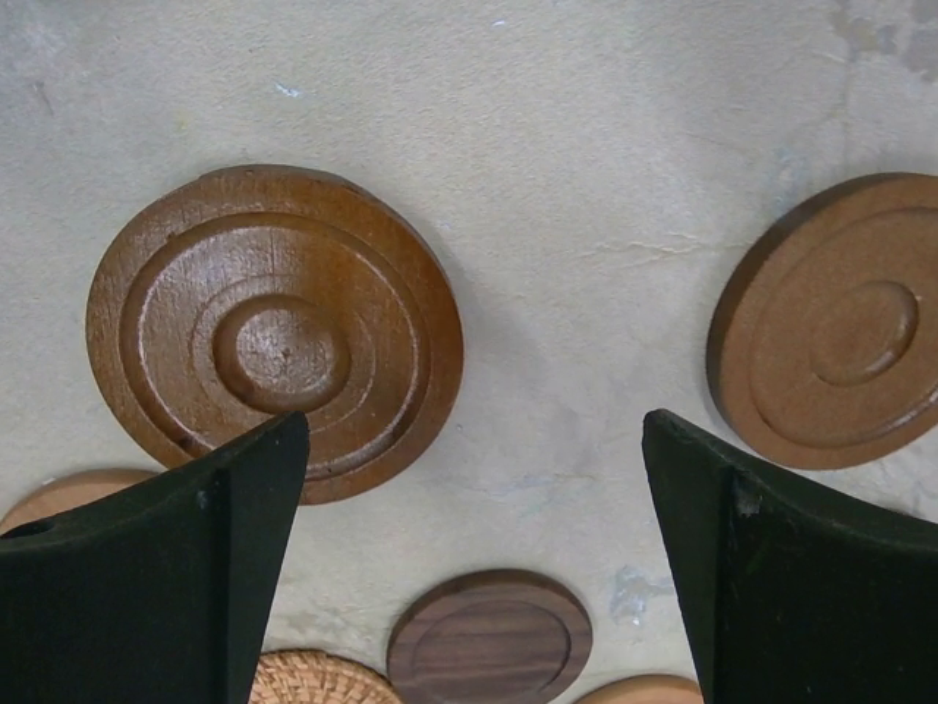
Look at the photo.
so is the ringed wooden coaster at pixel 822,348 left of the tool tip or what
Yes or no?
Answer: No.
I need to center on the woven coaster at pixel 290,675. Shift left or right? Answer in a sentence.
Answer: To line up with the woven coaster at pixel 290,675, the gripper must shift left.
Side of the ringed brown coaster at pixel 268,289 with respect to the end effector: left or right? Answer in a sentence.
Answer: The side of the gripper that the ringed brown coaster at pixel 268,289 is on is the left.
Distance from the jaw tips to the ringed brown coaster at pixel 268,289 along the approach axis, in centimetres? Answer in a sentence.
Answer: To be level with the ringed brown coaster at pixel 268,289, the gripper must still advance 3.9 centimetres.
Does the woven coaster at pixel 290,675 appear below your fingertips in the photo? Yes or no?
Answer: Yes.
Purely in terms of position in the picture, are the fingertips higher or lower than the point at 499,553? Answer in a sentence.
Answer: In the picture, the fingertips appear higher than the point at 499,553.
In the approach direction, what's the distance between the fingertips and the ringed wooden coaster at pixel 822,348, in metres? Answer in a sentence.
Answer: Along the gripper's pointing direction, the ringed wooden coaster at pixel 822,348 lies ahead of the fingertips by 0.047 metres.
